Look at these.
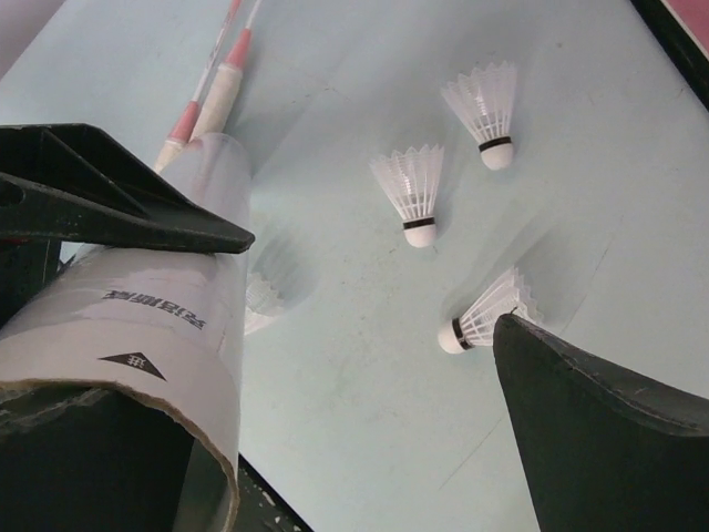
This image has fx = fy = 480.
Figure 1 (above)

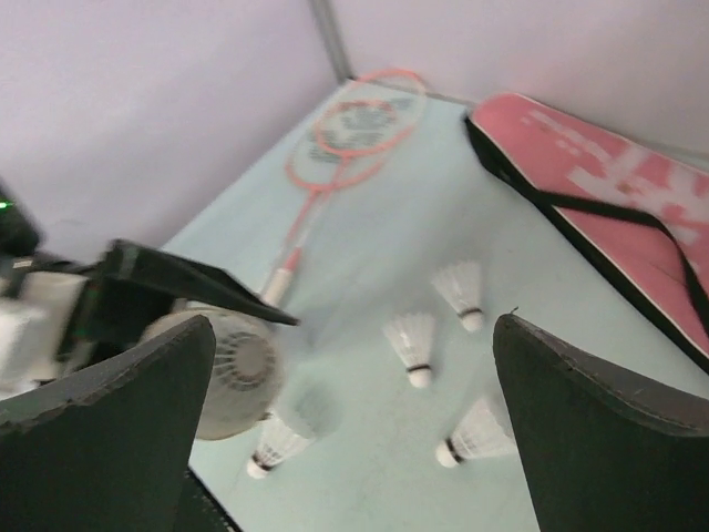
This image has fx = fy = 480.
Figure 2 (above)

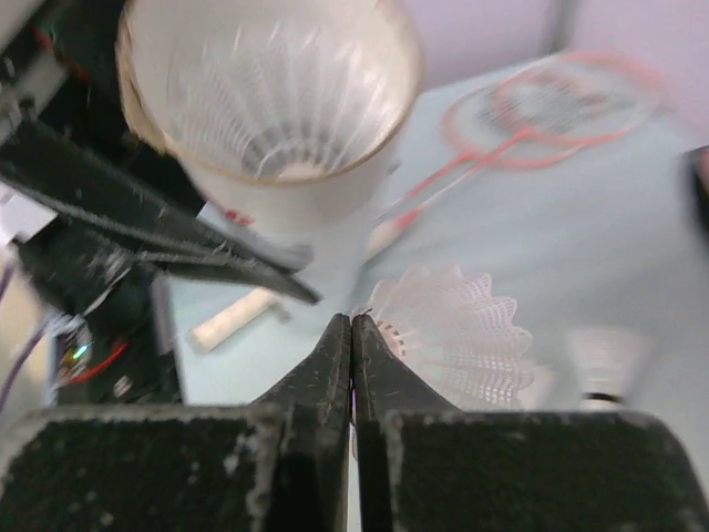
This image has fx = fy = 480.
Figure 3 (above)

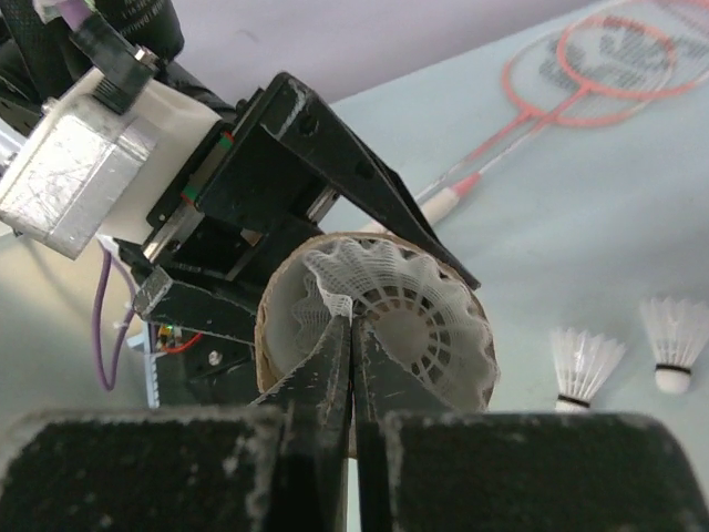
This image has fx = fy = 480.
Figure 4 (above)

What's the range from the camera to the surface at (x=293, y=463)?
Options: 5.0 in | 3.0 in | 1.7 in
1.7 in
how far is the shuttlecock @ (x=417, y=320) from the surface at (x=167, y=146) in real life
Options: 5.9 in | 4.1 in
4.1 in
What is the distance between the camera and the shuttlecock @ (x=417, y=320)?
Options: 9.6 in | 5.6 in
5.6 in
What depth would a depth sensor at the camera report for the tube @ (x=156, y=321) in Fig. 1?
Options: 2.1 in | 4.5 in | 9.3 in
4.5 in
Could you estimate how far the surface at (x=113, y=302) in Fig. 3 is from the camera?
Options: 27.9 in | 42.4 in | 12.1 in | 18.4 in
18.4 in
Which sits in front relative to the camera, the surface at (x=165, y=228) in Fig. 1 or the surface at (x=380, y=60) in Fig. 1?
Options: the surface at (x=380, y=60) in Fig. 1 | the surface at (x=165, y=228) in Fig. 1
the surface at (x=165, y=228) in Fig. 1
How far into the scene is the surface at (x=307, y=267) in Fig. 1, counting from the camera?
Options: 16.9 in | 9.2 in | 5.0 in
16.9 in
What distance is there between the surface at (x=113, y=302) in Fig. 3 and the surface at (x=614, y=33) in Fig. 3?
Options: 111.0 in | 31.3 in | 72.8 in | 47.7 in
31.3 in
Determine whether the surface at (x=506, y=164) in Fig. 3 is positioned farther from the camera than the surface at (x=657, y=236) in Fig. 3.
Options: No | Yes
Yes
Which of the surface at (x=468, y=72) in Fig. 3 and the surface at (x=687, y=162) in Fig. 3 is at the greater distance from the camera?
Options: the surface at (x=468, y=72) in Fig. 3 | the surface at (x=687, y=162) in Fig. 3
the surface at (x=468, y=72) in Fig. 3
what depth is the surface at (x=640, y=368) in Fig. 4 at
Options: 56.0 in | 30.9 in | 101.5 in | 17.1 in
17.1 in
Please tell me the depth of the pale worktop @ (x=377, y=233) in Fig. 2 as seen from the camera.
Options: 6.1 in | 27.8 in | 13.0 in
27.8 in
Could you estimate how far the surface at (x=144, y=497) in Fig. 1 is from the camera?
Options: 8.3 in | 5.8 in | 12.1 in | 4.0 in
4.0 in
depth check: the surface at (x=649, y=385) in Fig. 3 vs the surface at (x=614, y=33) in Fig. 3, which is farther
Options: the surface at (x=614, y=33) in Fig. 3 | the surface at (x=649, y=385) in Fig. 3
the surface at (x=614, y=33) in Fig. 3
